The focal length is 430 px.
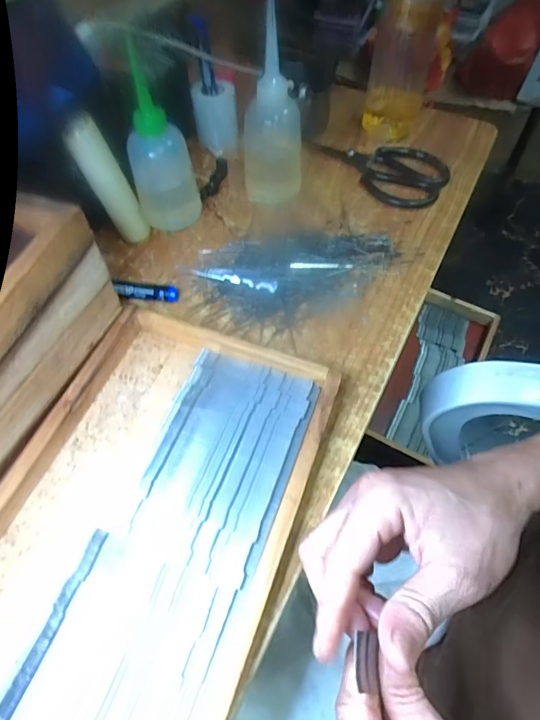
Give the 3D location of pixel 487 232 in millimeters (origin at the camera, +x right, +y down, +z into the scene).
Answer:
(781, -459, 1556)

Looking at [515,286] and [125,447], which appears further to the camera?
[515,286]

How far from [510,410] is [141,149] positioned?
474mm

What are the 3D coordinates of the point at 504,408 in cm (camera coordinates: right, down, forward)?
(26.0, 5.4, 48.1)

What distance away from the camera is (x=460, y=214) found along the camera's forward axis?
19.37 inches

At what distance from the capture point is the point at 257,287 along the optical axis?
42.3cm

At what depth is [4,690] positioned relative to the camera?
0.26m

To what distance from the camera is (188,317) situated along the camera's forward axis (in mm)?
412

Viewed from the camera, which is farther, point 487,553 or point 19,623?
point 19,623

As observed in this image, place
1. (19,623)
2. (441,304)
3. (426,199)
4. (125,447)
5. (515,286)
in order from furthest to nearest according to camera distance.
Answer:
(515,286) > (441,304) > (426,199) > (125,447) > (19,623)

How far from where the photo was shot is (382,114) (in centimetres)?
56.5

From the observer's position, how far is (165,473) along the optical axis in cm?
32.3

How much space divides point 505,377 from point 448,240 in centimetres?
16.1

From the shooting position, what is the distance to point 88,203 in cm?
44.8

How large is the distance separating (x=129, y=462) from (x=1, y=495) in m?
0.09

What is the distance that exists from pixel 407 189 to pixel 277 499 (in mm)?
391

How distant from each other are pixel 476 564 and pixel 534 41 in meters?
1.98

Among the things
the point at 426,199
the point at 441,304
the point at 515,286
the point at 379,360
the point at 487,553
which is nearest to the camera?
the point at 487,553

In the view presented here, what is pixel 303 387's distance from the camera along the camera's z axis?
0.36 m

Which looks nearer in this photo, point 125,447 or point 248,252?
point 125,447

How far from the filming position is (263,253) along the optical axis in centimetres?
44.2

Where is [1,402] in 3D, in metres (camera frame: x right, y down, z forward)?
(-0.180, 0.029, 0.292)

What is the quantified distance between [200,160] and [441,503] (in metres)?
0.48
